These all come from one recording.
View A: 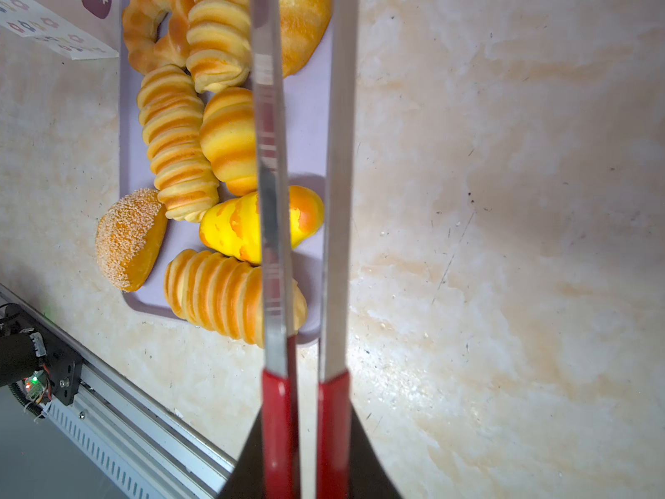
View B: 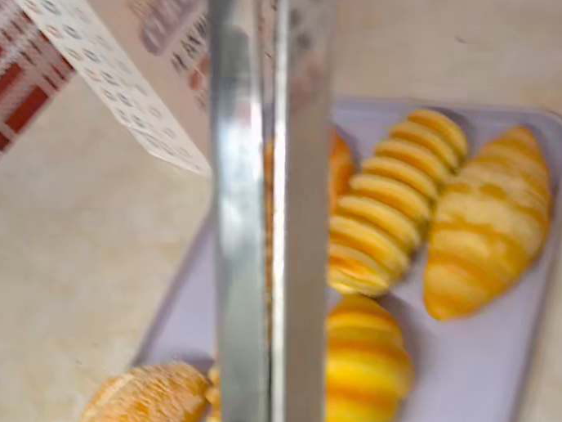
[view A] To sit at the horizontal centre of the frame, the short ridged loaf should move right.
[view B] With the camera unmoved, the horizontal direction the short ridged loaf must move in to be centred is left.
